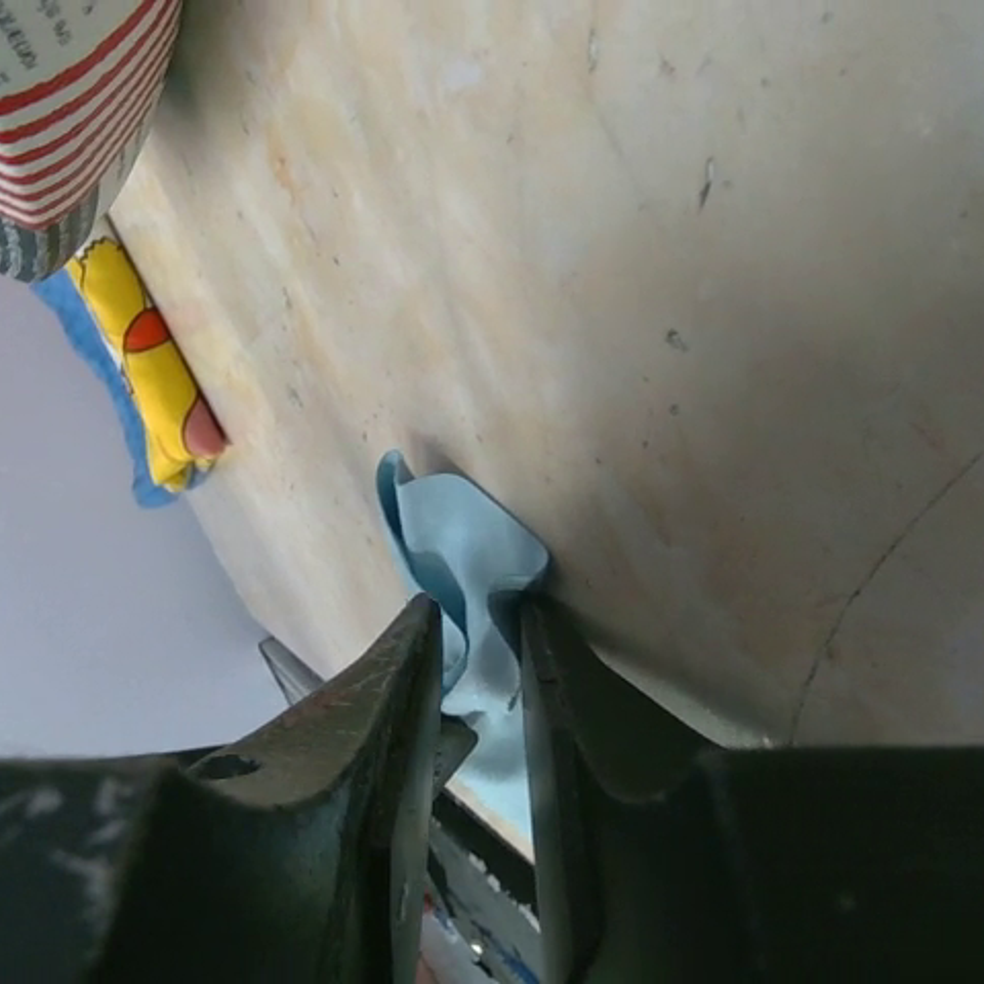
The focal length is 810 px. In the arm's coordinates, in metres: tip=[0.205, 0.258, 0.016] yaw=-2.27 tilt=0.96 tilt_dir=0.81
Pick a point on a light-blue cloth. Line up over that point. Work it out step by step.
Light-blue cloth: at (462, 552)
Spot straight below the gripper: (486, 607)
Error right in the picture ≈ -0.009 m
Error up in the picture ≈ 0.005 m
Picture right, in the arm's axes = (cos(yaw), sin(yaw)) = (cos(-2.27), sin(-2.27)) = (-0.644, -0.765)
Picture up, in the arm's axes = (-sin(yaw), cos(yaw)) = (0.765, -0.644)
Move = error right × picture right + error up × picture up = -0.009 × (-0.644, -0.765) + 0.005 × (0.765, -0.644) = (0.010, 0.004) m
Goal = tip + move = (0.205, 0.258) + (0.010, 0.004) = (0.215, 0.262) m
Distance to move = √(0.010² + 0.004²) = 0.011 m
Already lined up (within 0.02 m)? 0.011 < 0.02, so yes
